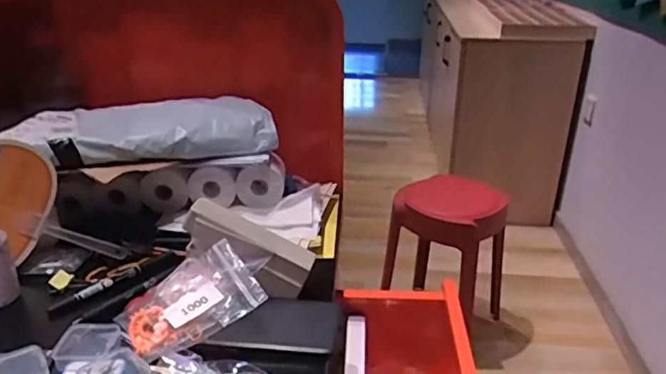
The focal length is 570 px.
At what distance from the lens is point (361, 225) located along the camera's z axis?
2.019 m

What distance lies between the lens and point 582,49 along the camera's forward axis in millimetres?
1727

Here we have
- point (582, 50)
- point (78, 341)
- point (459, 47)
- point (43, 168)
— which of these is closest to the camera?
point (78, 341)

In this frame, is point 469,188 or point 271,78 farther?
point 469,188

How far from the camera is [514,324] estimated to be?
1622mm

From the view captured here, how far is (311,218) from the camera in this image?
2.157ft

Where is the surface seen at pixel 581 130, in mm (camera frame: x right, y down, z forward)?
(817, -186, 1865)

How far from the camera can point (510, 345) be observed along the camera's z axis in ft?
5.059

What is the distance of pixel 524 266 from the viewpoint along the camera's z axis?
6.193ft

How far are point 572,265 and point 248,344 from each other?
1.613 m

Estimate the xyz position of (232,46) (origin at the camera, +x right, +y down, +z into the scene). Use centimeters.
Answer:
(-12.5, -17.6, 72.5)

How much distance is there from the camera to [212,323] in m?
0.490

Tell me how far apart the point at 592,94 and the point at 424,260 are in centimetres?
76.0

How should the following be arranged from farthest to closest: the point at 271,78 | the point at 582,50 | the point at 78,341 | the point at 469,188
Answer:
the point at 582,50 → the point at 469,188 → the point at 271,78 → the point at 78,341

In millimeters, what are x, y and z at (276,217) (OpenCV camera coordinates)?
(-66, 36, 669)

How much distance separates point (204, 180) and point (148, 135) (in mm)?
82

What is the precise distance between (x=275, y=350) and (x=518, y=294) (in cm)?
140.7

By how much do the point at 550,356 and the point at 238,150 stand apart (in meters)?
1.190

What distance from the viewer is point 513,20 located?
1836mm

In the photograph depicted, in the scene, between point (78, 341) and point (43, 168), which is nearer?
point (78, 341)

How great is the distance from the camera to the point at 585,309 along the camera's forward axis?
1599mm

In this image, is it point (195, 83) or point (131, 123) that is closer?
point (131, 123)

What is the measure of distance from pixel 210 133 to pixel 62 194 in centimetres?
20.3
